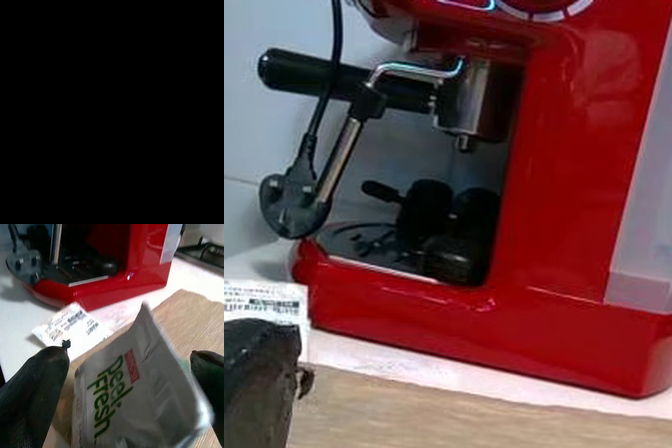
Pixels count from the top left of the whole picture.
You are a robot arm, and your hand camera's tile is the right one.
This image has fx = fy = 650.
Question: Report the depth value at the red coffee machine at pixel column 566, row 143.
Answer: ~34.9 cm.

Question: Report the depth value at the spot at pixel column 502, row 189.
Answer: ~36.2 cm.

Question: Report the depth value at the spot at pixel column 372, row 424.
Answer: ~26.5 cm.

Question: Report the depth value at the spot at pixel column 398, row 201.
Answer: ~54.9 cm.

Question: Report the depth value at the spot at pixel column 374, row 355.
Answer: ~35.8 cm.

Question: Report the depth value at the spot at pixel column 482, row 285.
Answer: ~37.5 cm.

